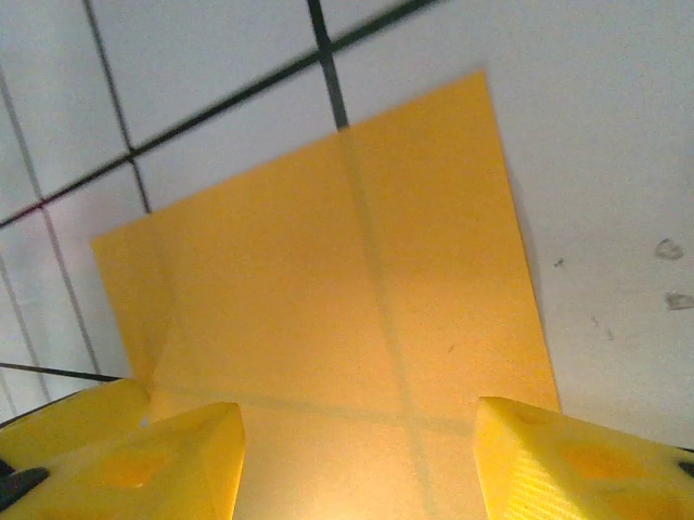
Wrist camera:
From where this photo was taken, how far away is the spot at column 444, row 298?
About 10.4 cm.
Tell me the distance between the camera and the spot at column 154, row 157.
Close to 15.7 cm.
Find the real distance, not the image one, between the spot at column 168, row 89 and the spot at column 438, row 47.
They're about 9.6 cm apart.
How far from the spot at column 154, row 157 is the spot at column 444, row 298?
About 11.9 cm, straight-line.
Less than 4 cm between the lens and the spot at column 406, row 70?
No.
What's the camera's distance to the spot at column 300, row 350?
13.7 cm or so.
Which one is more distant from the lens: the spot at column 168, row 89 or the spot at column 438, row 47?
The more distant is the spot at column 168, row 89.
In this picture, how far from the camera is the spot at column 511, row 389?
9.9 cm or so.
